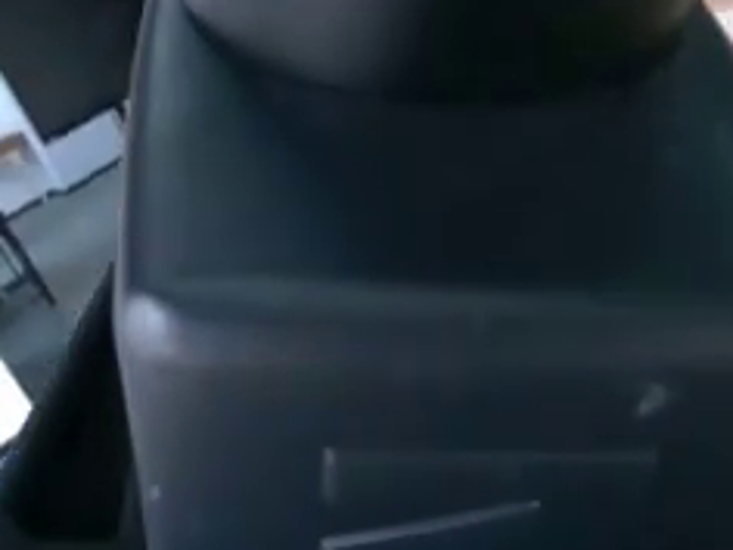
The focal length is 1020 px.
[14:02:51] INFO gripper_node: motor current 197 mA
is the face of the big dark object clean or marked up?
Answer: marked, with pale lines and scuffs
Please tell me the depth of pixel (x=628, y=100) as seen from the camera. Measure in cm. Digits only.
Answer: 6.1
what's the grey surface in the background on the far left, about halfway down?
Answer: looks like the floor
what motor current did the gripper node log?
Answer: 197 mA
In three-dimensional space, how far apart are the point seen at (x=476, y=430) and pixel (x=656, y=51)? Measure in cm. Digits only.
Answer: 2.7
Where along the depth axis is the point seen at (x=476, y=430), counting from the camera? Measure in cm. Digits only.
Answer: 5.3
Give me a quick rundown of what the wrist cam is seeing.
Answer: A dark, smooth object with rounded edges fills most of the frame, with some pale scuffs or marks on its lower face. At the left edge there's a blurry strip of room with a grey floor and some white items.
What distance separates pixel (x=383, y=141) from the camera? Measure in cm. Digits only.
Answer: 5.7
